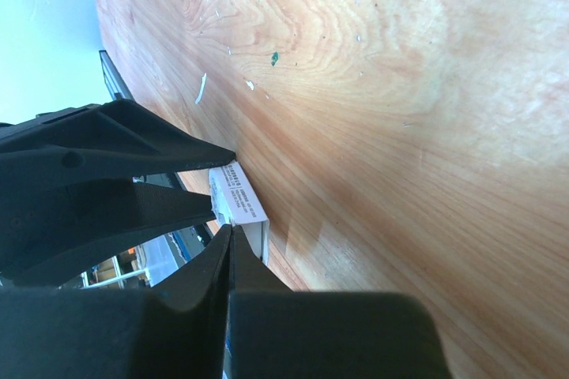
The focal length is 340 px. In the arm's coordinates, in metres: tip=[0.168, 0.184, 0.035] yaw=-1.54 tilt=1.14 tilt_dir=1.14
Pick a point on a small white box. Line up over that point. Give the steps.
Small white box: at (235, 204)
Going straight down, the gripper lands at: (262, 223)
Error right in the picture ≈ -0.011 m
Error up in the picture ≈ 0.006 m
Picture right, in the arm's axes = (cos(yaw), sin(yaw)) = (cos(-1.54), sin(-1.54)) = (0.031, -1.000)
Picture up, in the arm's axes = (-sin(yaw), cos(yaw)) = (1.000, 0.031)
Move = error right · picture right + error up · picture up = -0.011 · (0.031, -1.000) + 0.006 · (1.000, 0.031) = (0.006, 0.011) m
New position = tip + move = (0.168, 0.184) + (0.006, 0.011) = (0.174, 0.195) m
Distance to move = √(0.006² + 0.011²) = 0.013 m
Lined up before moving (within 0.02 m)? 0.013 < 0.02, so yes
